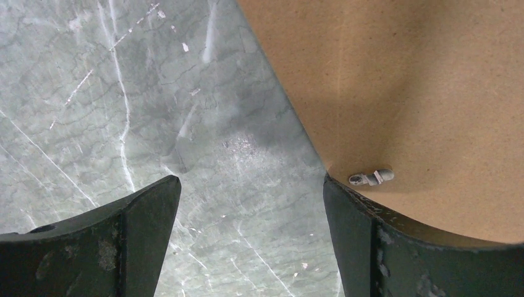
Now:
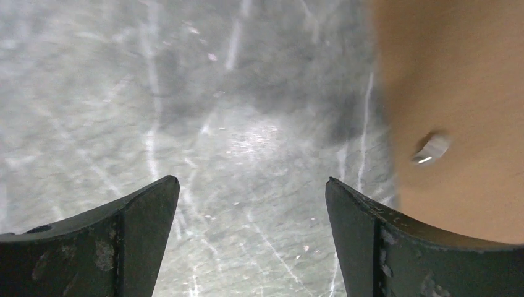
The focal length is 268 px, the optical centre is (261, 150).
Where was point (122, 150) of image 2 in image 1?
[93, 156]
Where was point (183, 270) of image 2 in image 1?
[171, 284]
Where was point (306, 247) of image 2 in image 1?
[305, 265]
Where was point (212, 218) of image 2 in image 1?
[198, 231]
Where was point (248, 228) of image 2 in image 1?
[238, 242]
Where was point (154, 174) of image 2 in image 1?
[132, 183]
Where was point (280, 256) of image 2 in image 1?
[275, 273]
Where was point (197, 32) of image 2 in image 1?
[165, 16]
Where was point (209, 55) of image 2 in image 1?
[182, 45]
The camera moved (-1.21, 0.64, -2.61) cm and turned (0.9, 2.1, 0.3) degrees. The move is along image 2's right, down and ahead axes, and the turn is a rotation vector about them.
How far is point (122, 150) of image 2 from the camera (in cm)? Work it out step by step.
Same point in image 1: (93, 156)
Lens distortion: small
Corrected for the turn = (93, 156) rotated by (-0.9, -2.1, -0.3) degrees = (79, 161)
Disparity in x = 79 - 122 = -43 px
Pixels from centre = 79 - 261 = -182 px
Depth = (focal length * move right - pixels from centre * move ahead) / disparity = (268 * (-1.21) - (-182) * (-2.61)) / (-43) = (-324.28 - 475.02) / (-43) = -799.3 / (-43) = 18.6 cm
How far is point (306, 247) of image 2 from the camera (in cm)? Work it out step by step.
Same point in image 1: (305, 265)
Lens distortion: small
Corrected for the turn = (305, 265) rotated by (-0.9, -2.1, -0.3) degrees = (296, 269)
Disparity in y = 269 - 247 = 22 px
Pixels from centre = 269 - 150 = 119 px
Depth = (focal length * move down - pixels from centre * move ahead) / disparity = (268 * 0.64 - 119 * (-2.61)) / 22 = (171.52 - (-310.59)) / 22 = 482.11 / 22 = 21.9 cm
